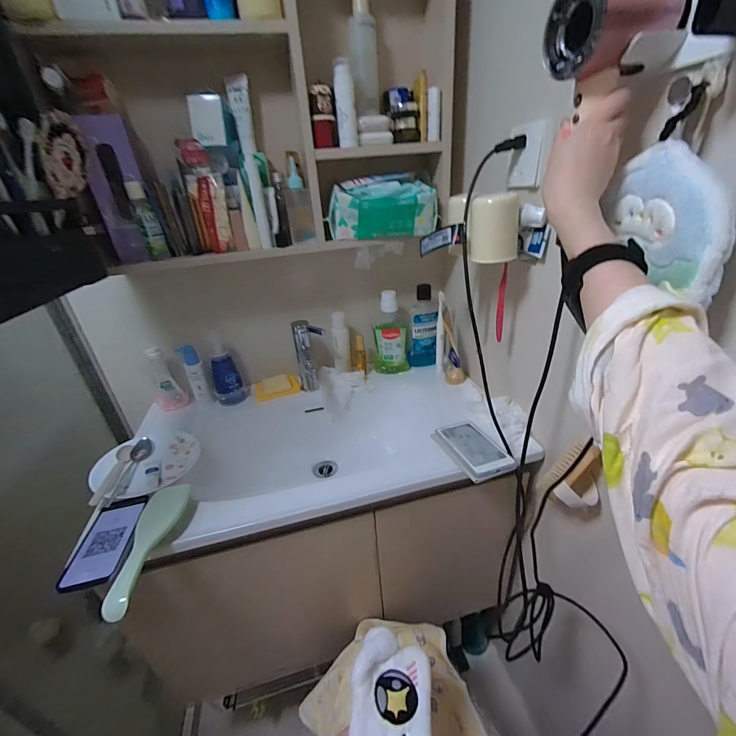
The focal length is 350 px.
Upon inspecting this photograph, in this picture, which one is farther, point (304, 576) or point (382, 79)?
point (304, 576)

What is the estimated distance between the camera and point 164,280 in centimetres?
77.4

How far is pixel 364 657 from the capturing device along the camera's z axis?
42.7cm

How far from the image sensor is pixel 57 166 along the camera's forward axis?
52.3 cm

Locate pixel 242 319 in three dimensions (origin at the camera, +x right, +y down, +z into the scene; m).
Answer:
(-0.326, -0.126, 0.914)

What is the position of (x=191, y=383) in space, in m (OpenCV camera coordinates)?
(-0.427, 0.037, 0.847)

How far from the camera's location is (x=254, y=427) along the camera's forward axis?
0.84 m

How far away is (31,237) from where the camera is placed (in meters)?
0.47

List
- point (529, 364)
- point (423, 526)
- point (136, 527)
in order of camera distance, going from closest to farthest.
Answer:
point (136, 527)
point (529, 364)
point (423, 526)

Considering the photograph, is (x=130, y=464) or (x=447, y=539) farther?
(x=447, y=539)

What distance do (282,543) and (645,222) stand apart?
1.11 meters

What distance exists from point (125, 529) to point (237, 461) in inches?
10.28

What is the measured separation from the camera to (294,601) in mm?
1068

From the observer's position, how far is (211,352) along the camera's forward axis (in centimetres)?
87.3

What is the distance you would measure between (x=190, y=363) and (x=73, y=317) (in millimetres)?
267

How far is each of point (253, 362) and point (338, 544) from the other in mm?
637

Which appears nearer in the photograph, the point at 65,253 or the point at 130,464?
the point at 65,253

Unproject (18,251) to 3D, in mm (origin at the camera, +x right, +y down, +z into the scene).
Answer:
(-447, -149, 448)

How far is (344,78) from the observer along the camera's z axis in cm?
62.1

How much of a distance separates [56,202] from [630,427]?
2.571 ft

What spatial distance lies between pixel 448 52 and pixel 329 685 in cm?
118.3

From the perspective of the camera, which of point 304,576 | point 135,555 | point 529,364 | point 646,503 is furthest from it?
point 304,576

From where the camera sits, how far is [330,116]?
0.64 m
